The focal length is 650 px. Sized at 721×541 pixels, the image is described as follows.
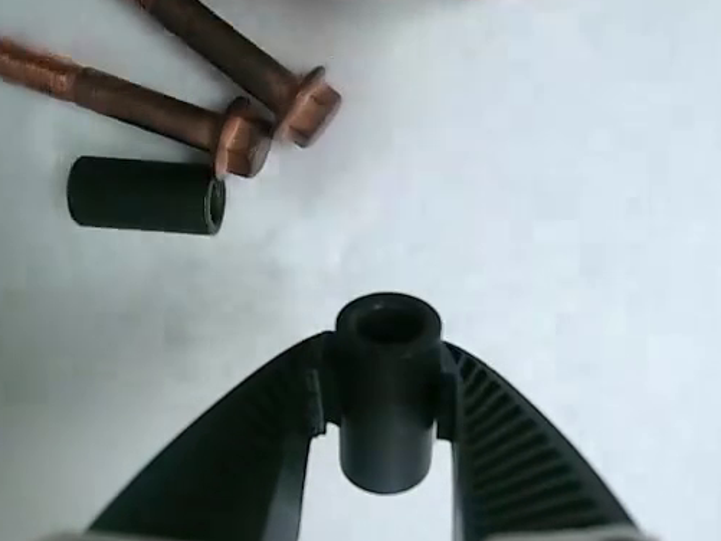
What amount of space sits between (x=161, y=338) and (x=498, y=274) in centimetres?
9.5

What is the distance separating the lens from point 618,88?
0.477 feet

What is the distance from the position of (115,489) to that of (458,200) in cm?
14.1

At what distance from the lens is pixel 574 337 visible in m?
0.175

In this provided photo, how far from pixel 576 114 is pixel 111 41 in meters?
0.108

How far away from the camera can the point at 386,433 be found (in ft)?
0.407

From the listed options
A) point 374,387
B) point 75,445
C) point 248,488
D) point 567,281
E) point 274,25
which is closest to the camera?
point 248,488

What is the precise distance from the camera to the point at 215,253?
0.570 ft

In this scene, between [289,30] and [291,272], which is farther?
[291,272]

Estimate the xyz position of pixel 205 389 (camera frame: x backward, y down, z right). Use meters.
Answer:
(-0.193, 0.034, -0.045)

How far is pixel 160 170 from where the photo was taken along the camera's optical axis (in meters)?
0.151

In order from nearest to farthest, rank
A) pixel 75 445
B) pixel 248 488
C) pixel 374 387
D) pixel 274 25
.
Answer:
pixel 248 488 < pixel 374 387 < pixel 274 25 < pixel 75 445

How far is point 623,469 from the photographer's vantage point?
193mm

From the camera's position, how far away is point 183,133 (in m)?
0.146

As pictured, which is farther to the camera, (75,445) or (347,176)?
(75,445)

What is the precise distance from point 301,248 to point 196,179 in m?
0.033

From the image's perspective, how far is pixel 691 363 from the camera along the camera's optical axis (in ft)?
0.576

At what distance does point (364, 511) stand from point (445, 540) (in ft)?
0.093

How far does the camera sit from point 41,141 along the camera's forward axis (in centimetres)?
16.4

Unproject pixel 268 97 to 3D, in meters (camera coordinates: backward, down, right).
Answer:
(-0.140, -0.037, -0.019)

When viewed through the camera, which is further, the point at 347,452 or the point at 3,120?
the point at 3,120

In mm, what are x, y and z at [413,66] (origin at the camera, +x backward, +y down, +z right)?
(-148, -47, 12)

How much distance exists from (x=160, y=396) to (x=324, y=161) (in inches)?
3.44
